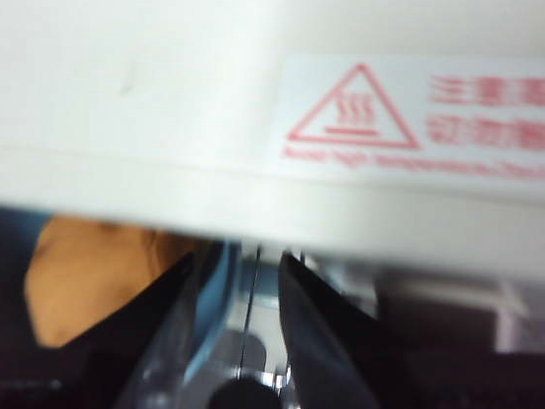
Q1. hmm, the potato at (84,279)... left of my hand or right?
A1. Left.

